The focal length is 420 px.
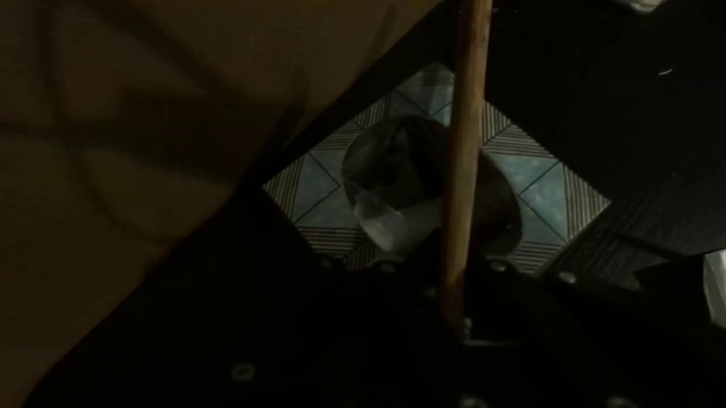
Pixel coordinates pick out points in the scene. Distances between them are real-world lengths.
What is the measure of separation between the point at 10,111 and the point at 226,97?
0.117 m

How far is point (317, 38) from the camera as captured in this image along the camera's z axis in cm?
31.6

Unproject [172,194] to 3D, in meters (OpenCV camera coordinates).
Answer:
(-0.136, -0.008, 0.292)

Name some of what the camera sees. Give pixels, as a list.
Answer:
- wooden spoon [467,124]

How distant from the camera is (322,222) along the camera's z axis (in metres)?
0.187

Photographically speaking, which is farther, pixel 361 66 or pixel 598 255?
pixel 361 66

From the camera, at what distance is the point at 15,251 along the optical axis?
22.6cm

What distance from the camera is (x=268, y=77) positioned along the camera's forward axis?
300 millimetres

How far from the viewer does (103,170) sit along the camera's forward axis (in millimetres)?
240

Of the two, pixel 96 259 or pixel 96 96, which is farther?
pixel 96 259

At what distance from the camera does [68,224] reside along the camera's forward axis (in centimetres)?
24.2

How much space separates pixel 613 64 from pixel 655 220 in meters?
0.148

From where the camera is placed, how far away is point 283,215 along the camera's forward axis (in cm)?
19.5

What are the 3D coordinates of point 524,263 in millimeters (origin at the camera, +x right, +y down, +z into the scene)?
(66, 24, 172)

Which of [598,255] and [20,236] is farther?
[598,255]

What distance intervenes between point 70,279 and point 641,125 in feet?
1.414

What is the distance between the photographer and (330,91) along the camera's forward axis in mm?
367

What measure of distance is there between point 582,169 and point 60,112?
0.341 m
